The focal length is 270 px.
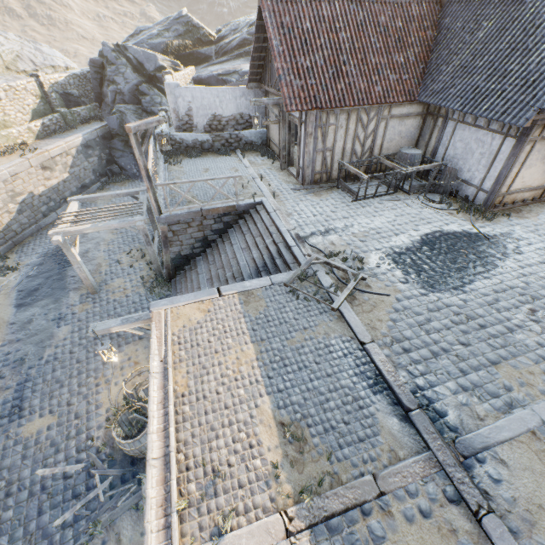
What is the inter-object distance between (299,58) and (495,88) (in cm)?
637

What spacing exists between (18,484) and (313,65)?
15124 millimetres

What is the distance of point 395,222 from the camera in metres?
9.44

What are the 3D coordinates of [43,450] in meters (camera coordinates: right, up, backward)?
(-6.13, -4.74, -7.28)

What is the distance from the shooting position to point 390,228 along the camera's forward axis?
9156 mm

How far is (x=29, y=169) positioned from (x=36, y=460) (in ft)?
49.1

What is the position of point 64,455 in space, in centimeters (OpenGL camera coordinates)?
(-549, -481, -718)

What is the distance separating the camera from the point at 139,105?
66.2 feet

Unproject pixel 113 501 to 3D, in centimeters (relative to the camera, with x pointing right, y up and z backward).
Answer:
(-376, -541, -645)

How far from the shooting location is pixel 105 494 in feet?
21.5

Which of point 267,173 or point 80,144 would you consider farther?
point 80,144

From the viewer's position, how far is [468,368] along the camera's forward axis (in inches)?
210

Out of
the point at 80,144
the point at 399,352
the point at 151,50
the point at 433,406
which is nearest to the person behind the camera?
the point at 433,406

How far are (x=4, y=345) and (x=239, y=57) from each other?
26272mm

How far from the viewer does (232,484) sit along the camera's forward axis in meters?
4.03

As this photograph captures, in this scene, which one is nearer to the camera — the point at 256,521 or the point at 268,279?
the point at 256,521

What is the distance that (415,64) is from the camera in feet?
35.0

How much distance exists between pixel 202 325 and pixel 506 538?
580 cm

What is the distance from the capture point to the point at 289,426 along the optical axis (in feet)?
14.8

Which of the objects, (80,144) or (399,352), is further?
(80,144)

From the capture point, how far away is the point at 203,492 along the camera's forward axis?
3896 mm

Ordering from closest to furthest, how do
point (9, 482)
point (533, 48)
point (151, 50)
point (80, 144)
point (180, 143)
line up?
1. point (9, 482)
2. point (533, 48)
3. point (180, 143)
4. point (80, 144)
5. point (151, 50)

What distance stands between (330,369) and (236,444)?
2.18 m
